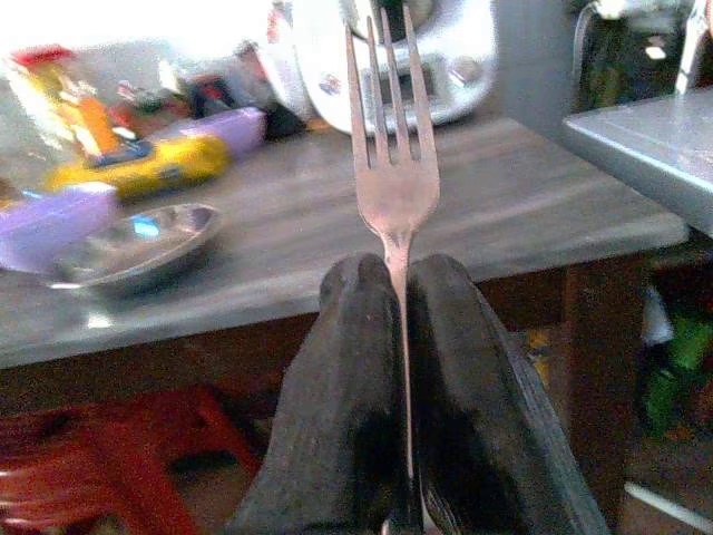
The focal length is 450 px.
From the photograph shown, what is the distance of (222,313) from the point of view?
32.3 cm

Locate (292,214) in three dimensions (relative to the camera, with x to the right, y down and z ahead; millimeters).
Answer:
(-64, -49, 457)

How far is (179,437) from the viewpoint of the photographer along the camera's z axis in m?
0.742

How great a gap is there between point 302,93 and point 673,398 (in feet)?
2.931

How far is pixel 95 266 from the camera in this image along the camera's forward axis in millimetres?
419

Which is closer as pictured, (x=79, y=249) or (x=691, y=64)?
(x=79, y=249)

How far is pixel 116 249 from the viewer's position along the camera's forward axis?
0.438 meters

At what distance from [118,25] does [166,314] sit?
78.9 centimetres

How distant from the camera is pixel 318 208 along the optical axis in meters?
0.455

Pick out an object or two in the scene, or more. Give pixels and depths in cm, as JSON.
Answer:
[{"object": "metal fork", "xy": [398, 198], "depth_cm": 11.7}]

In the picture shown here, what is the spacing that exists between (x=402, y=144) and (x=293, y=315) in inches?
8.67

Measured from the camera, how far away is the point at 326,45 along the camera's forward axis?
26.55 inches

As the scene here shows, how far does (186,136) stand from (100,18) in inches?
15.64

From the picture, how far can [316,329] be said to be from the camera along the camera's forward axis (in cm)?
7.3

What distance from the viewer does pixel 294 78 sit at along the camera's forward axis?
0.824m

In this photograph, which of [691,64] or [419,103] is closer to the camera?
[419,103]

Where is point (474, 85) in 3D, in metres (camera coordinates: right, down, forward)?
(0.161, -0.242, 0.615)

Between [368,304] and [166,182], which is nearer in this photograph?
[368,304]
